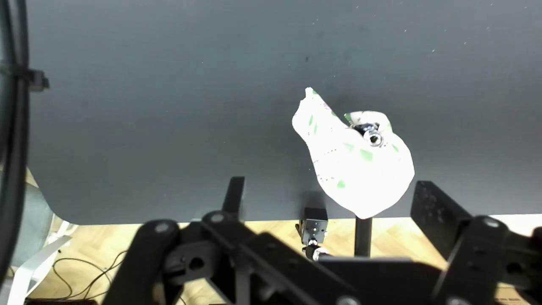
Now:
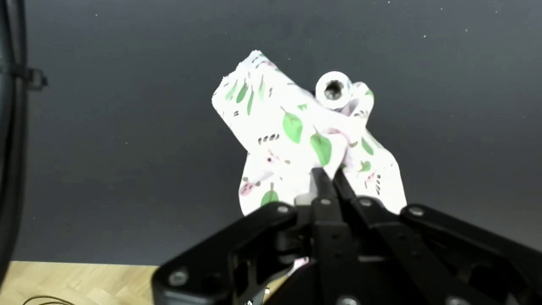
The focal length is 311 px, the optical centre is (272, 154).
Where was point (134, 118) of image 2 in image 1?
[229, 126]
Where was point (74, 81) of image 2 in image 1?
[189, 106]
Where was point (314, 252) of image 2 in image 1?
on the gripper
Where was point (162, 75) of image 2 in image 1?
[247, 96]
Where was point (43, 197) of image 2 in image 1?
[171, 181]
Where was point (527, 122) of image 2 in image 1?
[517, 101]
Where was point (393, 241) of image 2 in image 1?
on the gripper
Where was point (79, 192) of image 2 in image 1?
[194, 176]
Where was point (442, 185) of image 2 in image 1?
[452, 152]
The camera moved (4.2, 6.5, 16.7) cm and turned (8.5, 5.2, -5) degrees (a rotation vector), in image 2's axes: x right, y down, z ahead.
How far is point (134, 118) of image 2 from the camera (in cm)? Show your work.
Same point in image 1: (229, 126)
Lens distortion: small
Without the rotation = (229, 126) rotated by (-8.5, -5.2, 5) degrees = (201, 167)
Shift in x = 201 - 134 = 67 px
Pixels from centre = 201 - 272 = -71 px
Depth = (focal length * move right - pixels from centre * move ahead) / shift = (311 * 4.2 - (-71) * 16.7) / 67 = (1306.2 - (-1185.7)) / 67 = 2491.9 / 67 = 37.2 cm
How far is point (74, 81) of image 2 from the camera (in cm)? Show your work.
Same point in image 1: (189, 106)
Lens distortion: small
Without the rotation = (189, 106) rotated by (-8.5, -5.2, 5) degrees = (162, 143)
Shift in x = 162 - 74 = 88 px
Pixels from centre = 162 - 272 = -110 px
Depth = (focal length * move right - pixels from centre * move ahead) / shift = (311 * 4.2 - (-110) * 16.7) / 88 = (1306.2 - (-1837)) / 88 = 3143.2 / 88 = 35.7 cm
